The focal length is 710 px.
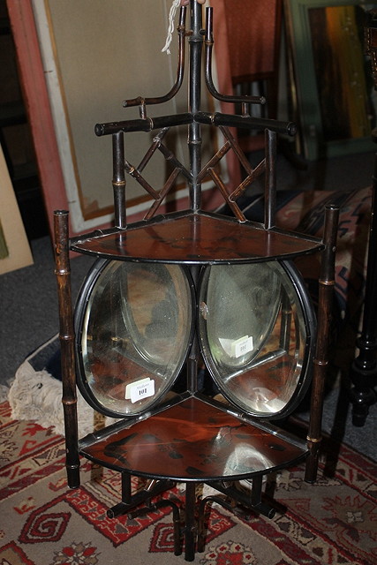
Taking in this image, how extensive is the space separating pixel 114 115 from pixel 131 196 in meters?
0.32

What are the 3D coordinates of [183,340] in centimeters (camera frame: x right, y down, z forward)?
(-1, 10, 120)

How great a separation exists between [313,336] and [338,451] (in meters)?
0.63

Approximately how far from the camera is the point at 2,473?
1527 millimetres

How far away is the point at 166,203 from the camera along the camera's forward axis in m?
3.00

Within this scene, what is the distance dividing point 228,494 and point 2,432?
0.70m

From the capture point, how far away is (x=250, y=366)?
1175mm

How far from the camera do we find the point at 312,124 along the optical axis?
12.3 ft

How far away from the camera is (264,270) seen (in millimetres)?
1107

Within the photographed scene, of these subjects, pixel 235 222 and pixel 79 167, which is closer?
pixel 235 222

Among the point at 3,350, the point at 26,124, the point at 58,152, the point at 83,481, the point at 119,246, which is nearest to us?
the point at 119,246

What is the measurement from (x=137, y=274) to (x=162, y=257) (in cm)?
19

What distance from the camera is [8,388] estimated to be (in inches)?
73.0

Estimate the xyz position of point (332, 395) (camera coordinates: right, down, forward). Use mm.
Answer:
(365, 288, 1800)

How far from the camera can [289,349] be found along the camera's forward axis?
1.10 metres

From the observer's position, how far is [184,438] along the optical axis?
1133mm

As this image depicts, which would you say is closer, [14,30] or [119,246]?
[119,246]

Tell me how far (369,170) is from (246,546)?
2.64m

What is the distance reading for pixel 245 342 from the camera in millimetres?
1165

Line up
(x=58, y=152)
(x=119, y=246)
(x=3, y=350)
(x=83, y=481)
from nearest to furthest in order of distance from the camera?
(x=119, y=246) < (x=83, y=481) < (x=3, y=350) < (x=58, y=152)

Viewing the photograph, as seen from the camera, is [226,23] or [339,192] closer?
[339,192]

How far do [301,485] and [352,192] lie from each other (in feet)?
3.45

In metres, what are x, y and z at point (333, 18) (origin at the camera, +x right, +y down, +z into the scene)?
(0.75, -1.36, 3.65)
